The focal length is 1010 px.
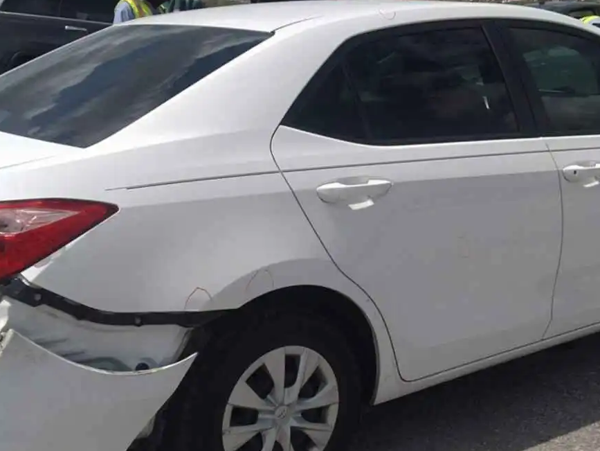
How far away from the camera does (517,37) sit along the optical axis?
405cm

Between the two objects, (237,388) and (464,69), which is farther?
(464,69)

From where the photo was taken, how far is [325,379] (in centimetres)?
335

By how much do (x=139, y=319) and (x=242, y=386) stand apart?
448mm

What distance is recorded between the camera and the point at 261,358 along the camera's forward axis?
3161mm

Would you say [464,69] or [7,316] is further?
[464,69]

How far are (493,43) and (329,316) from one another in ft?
4.39

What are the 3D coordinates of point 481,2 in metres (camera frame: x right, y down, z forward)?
(0.76, -0.93, 4.28)

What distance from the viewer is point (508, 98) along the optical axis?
155 inches

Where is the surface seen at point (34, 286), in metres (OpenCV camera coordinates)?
(-0.72, 0.17, 2.74)

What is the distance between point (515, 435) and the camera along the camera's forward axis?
4019 millimetres

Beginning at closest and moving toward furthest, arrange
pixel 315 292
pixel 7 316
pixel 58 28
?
1. pixel 7 316
2. pixel 315 292
3. pixel 58 28

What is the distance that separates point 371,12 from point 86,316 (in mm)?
1626

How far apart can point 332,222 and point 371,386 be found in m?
0.67

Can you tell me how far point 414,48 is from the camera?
12.2 feet

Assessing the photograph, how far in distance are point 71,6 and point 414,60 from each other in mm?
6649

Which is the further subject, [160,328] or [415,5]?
[415,5]

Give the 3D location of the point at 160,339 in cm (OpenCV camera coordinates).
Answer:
(-40, 33, 293)

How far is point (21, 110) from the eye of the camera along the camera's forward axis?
3.49 meters

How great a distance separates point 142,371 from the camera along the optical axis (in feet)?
9.52

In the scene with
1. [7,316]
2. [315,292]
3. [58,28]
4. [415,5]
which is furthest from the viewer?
[58,28]

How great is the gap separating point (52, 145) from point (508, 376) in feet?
8.20

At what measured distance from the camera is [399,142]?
3.53 m
